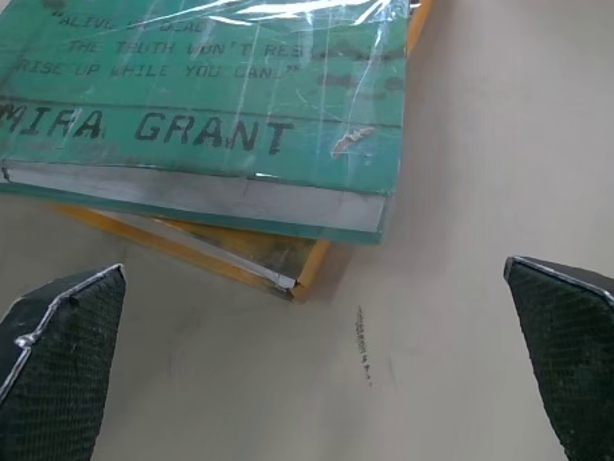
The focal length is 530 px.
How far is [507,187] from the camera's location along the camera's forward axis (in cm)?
22.1

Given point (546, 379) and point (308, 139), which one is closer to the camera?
point (546, 379)

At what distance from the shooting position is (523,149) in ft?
0.763

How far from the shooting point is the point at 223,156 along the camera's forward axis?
0.171 m

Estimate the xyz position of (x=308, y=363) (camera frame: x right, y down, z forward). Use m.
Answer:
(0.000, 0.045, 0.180)

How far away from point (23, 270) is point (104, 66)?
0.083 meters

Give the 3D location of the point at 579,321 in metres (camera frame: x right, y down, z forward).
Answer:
(0.040, 0.013, 0.081)

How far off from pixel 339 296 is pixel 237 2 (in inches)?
4.91

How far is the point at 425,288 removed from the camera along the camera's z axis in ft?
0.641

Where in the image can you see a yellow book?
(246, 252)

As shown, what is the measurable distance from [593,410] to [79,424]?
0.073 m

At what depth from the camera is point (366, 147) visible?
17.2 centimetres

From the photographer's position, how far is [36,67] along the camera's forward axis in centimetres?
19.4

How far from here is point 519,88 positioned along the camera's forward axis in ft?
0.831

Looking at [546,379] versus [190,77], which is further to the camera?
[190,77]

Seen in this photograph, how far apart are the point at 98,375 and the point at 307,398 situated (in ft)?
0.334

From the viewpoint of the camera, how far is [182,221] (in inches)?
7.54
